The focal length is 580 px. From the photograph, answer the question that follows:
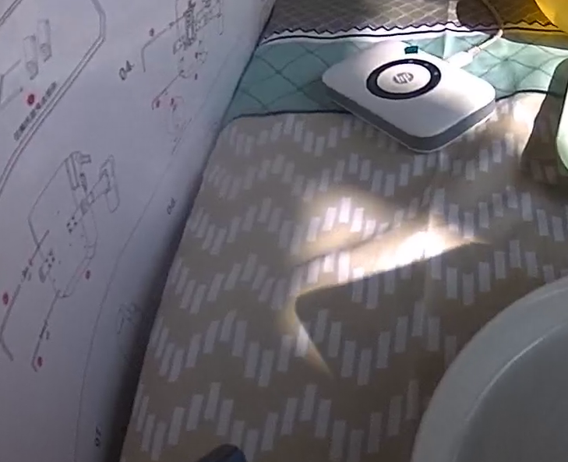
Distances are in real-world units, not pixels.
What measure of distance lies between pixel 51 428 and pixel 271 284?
0.392 feet

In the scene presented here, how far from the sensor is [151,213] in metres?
0.312

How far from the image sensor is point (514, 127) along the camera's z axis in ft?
0.967

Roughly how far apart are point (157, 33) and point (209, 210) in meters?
0.100

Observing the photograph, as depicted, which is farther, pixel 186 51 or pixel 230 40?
pixel 230 40

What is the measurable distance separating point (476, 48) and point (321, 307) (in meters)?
0.202

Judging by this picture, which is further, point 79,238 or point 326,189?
point 326,189

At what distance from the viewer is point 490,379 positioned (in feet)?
0.636

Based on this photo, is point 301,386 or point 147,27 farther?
point 147,27

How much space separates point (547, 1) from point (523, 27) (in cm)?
4.3

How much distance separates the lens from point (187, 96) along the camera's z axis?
12.80 inches

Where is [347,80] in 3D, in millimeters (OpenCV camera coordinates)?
(35, -92, 344)

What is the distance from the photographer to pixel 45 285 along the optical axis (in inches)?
8.70

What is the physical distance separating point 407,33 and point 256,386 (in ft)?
0.896

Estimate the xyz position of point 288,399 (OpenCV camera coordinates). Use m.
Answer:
(0.001, 0.068, 0.230)

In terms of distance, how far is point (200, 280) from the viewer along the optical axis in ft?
0.938

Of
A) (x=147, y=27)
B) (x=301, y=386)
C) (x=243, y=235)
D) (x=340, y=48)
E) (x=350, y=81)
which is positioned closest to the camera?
(x=301, y=386)

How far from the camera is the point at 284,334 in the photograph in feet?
0.823

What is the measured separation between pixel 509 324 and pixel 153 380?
15.7cm

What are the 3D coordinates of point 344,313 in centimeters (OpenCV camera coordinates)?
(2.6, 3.6, 24.8)

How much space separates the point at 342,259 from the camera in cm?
26.7

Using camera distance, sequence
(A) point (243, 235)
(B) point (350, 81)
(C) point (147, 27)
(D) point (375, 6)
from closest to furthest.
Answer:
(C) point (147, 27)
(A) point (243, 235)
(B) point (350, 81)
(D) point (375, 6)

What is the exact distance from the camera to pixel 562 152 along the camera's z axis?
27.0 cm
